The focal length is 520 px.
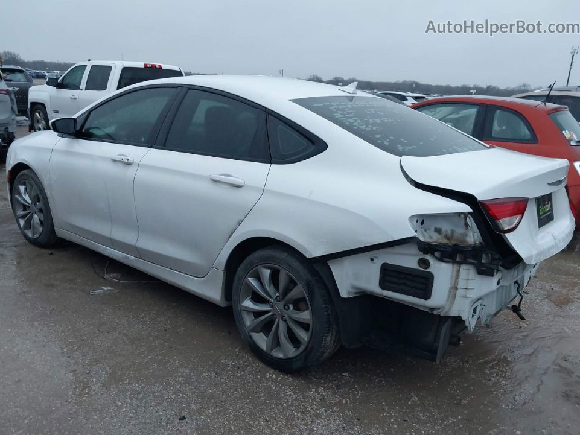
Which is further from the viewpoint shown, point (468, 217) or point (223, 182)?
point (223, 182)

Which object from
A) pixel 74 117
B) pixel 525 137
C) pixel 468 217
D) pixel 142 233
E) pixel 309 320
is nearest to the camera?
pixel 468 217

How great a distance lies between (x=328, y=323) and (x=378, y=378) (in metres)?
0.62

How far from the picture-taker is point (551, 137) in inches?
219

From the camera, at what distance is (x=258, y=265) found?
3062 millimetres

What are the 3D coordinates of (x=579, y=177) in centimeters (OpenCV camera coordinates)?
(304, -42, 544)

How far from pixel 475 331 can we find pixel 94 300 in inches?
113

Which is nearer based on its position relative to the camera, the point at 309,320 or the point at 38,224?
the point at 309,320

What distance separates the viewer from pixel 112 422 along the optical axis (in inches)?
103

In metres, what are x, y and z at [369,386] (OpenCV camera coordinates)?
(0.47, 1.00, 3.05)

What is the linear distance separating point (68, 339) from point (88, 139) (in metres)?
1.71

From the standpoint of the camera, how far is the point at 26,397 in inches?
110

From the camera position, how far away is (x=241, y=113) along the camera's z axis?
3333mm

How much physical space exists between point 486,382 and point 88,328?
2614 mm

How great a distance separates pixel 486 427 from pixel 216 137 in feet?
7.65

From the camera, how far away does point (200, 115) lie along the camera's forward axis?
11.7ft

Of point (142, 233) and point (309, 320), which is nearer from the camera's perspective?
point (309, 320)

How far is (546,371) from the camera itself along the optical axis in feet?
10.7

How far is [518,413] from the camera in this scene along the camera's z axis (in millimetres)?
2833

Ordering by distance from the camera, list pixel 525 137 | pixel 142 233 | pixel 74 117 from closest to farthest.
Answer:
pixel 142 233 < pixel 74 117 < pixel 525 137

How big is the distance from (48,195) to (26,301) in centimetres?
109

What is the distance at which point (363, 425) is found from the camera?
2.68 metres

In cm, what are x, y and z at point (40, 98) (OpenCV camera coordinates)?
(-583, -279, 1223)
